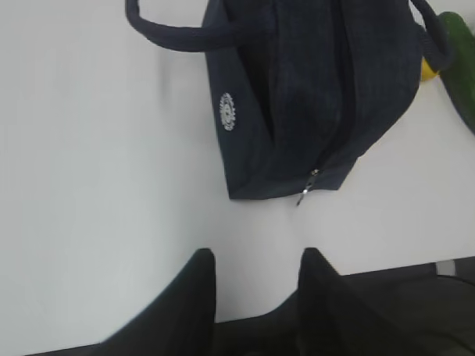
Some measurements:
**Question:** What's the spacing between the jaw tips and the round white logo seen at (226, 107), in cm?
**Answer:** Roughly 25.6 cm

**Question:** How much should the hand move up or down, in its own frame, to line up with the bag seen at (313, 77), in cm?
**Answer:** Up: 4.6 cm

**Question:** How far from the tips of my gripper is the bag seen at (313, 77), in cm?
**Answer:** Roughly 16.4 cm

